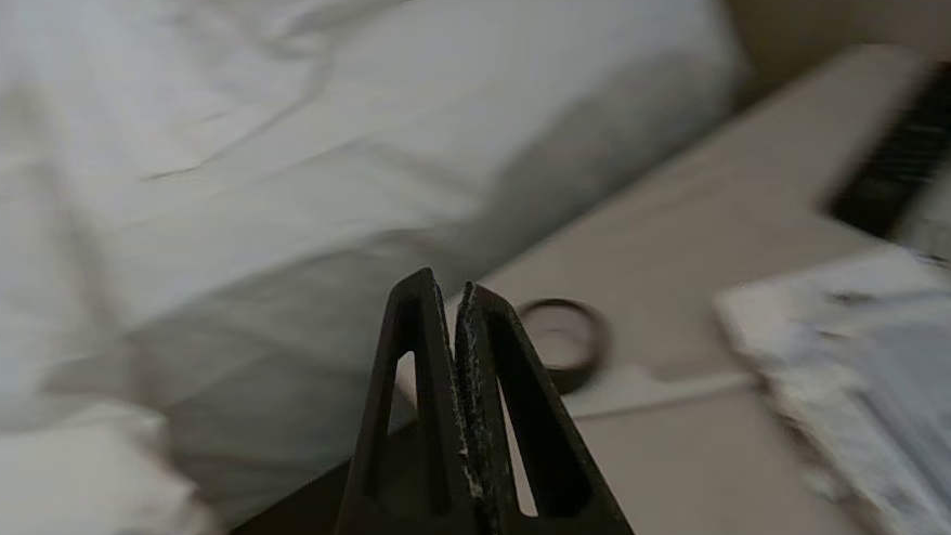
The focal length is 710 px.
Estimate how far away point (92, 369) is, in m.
0.321
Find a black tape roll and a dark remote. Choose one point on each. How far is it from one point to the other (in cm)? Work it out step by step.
Black tape roll: pixel (595, 346), depth ≈ 39.4 cm
Dark remote: pixel (888, 183), depth ≈ 44.9 cm
Difference in the image plane ≈ 22.9 cm
Depth difference = 44.9 − 39.4 = 5.5 cm
Total distance = √(difference in the image plane² + depth difference²) = √(22.9² + 5.5²) = 23.6 cm
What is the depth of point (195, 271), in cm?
39.2
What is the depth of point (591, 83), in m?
0.470
